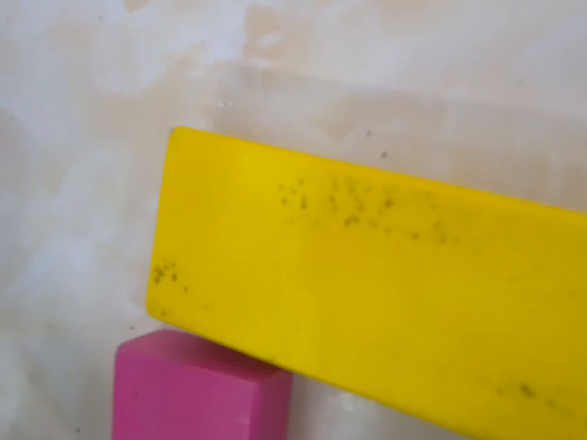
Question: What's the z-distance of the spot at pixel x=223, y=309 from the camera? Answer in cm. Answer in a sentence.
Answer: From the lens, the spot at pixel x=223, y=309 is about 8.0cm away.

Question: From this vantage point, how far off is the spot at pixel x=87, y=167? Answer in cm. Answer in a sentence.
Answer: The spot at pixel x=87, y=167 sits 11.3cm from the camera.

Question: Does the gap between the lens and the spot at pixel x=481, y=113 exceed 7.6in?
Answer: No.

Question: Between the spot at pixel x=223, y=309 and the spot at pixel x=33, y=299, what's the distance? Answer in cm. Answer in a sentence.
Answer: Between the spot at pixel x=223, y=309 and the spot at pixel x=33, y=299, the distance is 6.2cm.

